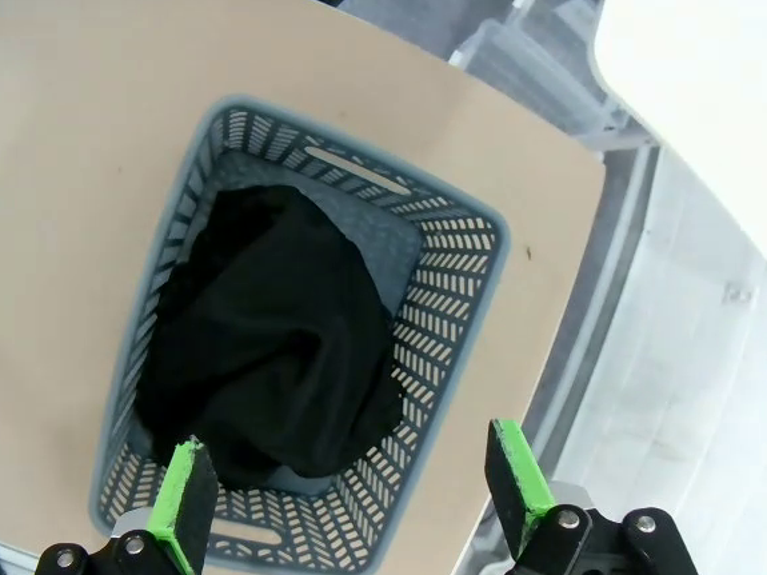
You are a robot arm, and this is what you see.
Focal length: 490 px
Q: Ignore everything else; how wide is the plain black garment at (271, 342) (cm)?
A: 18.0 cm
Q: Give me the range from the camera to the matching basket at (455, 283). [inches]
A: 14.7 in
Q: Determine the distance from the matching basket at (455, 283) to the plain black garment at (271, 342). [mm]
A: 150 mm
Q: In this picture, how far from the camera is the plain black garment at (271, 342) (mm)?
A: 309 mm
